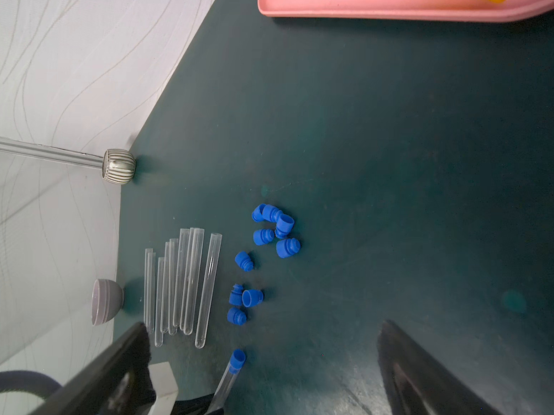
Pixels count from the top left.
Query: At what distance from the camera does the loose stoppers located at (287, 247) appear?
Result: ~234 mm
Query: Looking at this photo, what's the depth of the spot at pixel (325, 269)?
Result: ~215 mm
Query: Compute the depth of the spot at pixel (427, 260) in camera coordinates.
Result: ~164 mm
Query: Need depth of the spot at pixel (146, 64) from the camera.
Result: ~533 mm
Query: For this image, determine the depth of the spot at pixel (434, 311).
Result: ~160 mm
